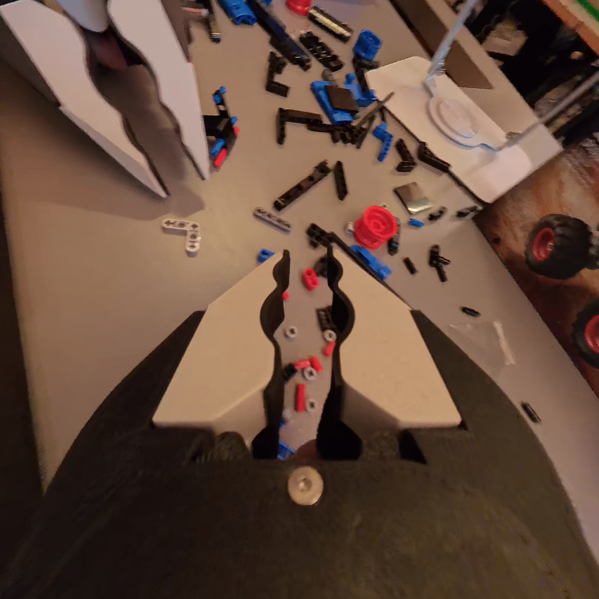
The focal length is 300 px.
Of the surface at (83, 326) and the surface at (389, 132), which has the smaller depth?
surface at (83, 326)
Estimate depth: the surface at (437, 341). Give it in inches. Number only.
3.3
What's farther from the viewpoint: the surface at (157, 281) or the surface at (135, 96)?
surface at (135, 96)
